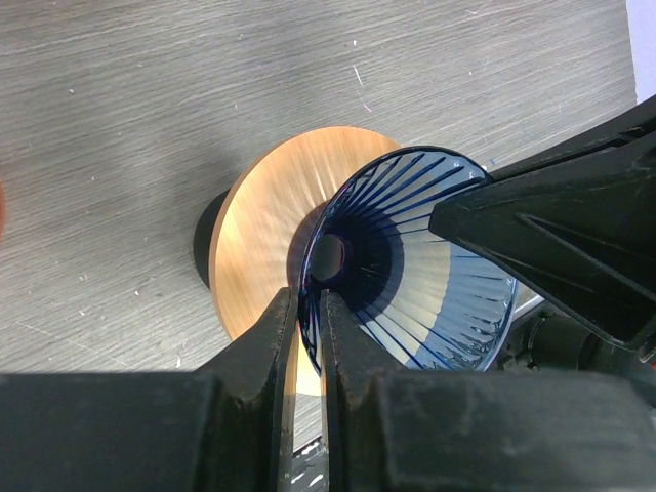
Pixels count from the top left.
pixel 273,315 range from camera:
11.6 centimeters
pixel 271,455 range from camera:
7.8 centimeters
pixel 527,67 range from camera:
44.5 centimeters
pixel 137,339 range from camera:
29.2 centimeters
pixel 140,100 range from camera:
28.0 centimeters
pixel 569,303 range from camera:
15.5 centimeters
